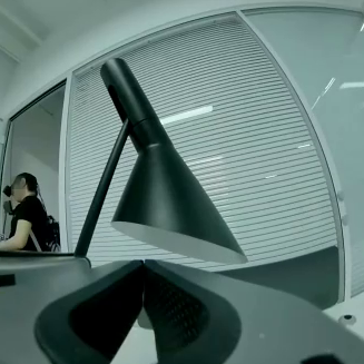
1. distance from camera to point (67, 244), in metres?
Depth: 0.694m.
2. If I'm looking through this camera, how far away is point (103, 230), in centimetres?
Its depth is about 69.0cm.
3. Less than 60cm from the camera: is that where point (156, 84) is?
no
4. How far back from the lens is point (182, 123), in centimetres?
Approximately 71.8cm.
